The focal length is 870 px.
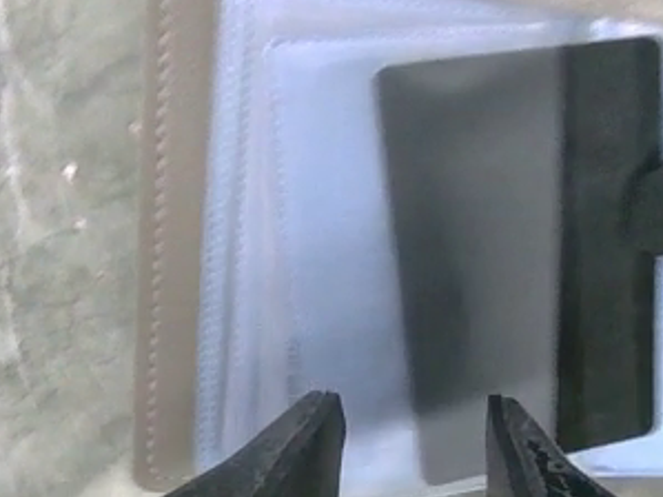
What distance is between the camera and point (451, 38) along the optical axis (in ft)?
0.55

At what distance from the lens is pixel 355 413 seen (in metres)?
0.18

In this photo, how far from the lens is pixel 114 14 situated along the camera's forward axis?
15.5 centimetres

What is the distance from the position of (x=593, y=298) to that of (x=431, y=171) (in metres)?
0.05

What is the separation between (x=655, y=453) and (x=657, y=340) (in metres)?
0.03

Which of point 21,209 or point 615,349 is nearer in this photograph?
point 21,209

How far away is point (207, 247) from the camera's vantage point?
0.17m

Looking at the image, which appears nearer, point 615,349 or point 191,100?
point 191,100

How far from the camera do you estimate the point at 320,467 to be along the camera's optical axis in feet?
0.41

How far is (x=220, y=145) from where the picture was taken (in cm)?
16.3

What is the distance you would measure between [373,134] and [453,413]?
0.06 metres

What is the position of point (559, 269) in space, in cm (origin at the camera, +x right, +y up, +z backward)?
(4.9, -0.4, -18.1)

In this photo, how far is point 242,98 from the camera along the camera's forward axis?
0.530ft

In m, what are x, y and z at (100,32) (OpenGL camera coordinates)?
(-0.038, 0.036, -0.155)

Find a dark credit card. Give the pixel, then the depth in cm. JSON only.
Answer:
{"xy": [491, 262], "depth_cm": 17.8}

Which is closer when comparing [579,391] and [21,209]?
[21,209]

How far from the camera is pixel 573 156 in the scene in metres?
0.18
